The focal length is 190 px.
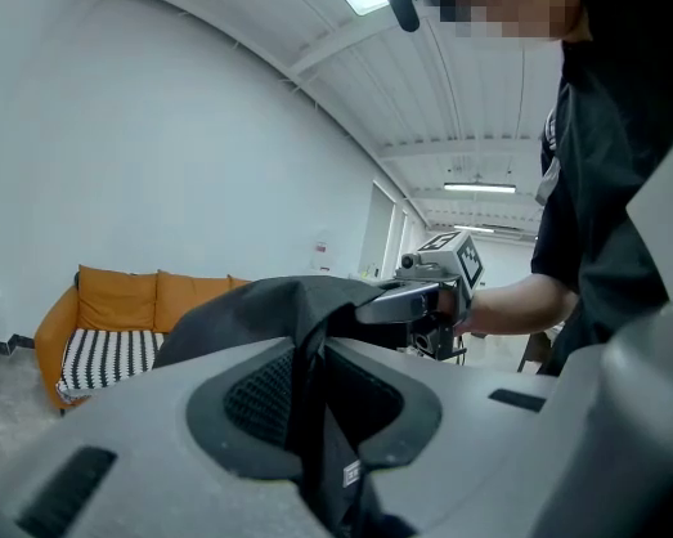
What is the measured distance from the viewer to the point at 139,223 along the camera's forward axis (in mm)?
816

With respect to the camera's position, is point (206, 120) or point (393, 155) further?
point (393, 155)

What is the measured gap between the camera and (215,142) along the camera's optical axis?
3.510 feet

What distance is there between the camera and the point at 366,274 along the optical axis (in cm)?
338.9

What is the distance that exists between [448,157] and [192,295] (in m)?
3.599

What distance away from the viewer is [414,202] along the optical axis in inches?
178.32

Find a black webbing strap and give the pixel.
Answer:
(328, 430)

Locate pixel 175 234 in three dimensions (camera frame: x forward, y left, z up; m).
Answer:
(1.027, 1.073, 0.207)

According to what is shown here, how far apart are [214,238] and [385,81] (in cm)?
215.2

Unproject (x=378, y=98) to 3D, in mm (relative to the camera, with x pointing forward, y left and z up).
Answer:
(1645, -527, 1813)

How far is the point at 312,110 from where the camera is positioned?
5.596 ft

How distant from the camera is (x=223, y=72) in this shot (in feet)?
2.955

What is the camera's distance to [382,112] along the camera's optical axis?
1.874 meters

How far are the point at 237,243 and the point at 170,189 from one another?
0.653m

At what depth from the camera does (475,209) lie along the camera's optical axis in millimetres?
4326

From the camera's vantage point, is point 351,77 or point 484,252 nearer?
point 351,77

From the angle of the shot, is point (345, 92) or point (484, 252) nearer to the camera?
point (345, 92)

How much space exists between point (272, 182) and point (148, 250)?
1138 millimetres
